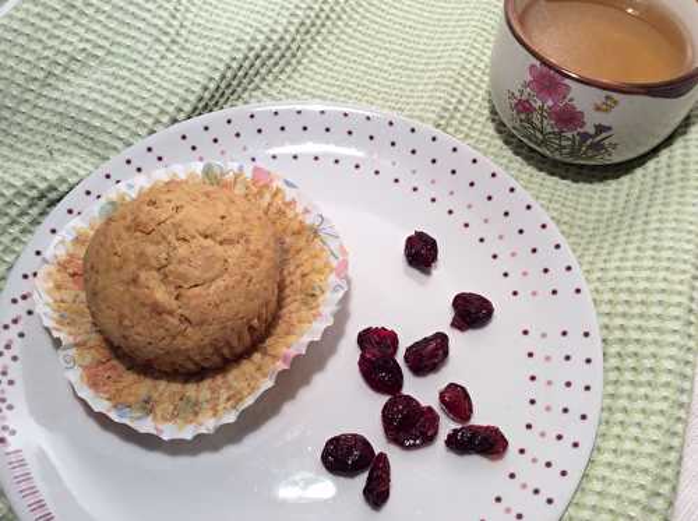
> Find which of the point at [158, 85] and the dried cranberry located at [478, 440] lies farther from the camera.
the point at [158, 85]
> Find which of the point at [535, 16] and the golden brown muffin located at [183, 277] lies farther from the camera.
the point at [535, 16]
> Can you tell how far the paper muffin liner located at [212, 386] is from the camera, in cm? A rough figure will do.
Close to 38cm.
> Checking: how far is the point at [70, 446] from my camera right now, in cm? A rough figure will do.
Around 37cm.
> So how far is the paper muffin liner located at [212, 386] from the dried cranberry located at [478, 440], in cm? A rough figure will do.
Approximately 9cm.
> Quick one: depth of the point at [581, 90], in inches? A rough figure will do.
I'd say 16in.
